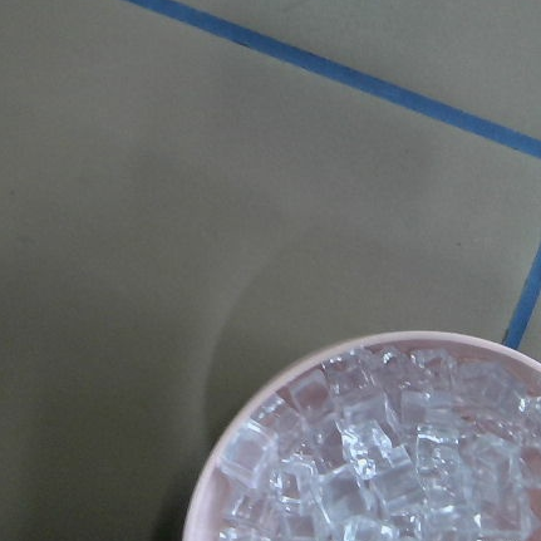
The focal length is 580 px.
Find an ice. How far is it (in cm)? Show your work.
Position in the image: (249, 455)
Endpoints: (238, 481), (264, 428)
Size in the image = √((264 − 238)² + (481 − 428)²) = 59 px
Actual size ≈ 2.8 cm
Distance = focal length × actual size / size in the image = 580 × 2.8 / 59 = 27.5 cm
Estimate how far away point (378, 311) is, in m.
0.343
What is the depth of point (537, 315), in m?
0.345
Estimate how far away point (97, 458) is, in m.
0.340
